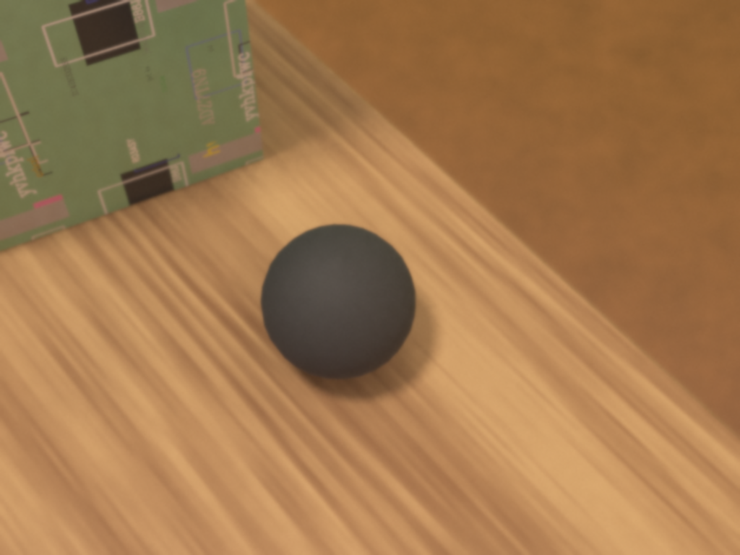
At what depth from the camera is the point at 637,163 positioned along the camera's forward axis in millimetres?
1471

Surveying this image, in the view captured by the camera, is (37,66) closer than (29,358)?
Yes

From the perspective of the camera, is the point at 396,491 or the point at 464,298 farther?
the point at 464,298

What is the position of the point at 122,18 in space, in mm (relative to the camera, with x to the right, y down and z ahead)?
(-65, -68, 290)

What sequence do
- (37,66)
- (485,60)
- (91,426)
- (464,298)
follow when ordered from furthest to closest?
(485,60) → (464,298) → (91,426) → (37,66)

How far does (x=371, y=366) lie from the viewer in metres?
0.304

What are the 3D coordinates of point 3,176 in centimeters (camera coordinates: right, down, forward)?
(-10.6, -2.9, 31.9)

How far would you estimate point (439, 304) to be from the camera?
0.339 metres

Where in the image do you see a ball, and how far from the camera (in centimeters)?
(338,301), 29.1 centimeters

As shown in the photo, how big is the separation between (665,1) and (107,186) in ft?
4.703

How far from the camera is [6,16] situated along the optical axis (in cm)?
27.3

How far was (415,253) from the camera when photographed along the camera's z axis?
13.70 inches

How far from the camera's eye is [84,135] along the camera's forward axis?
0.320 metres

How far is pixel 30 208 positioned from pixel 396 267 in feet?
0.382

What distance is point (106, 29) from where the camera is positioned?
0.954 ft

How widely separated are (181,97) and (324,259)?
71 mm

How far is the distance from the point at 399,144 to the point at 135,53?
102 mm

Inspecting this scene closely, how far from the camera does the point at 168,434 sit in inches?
12.42
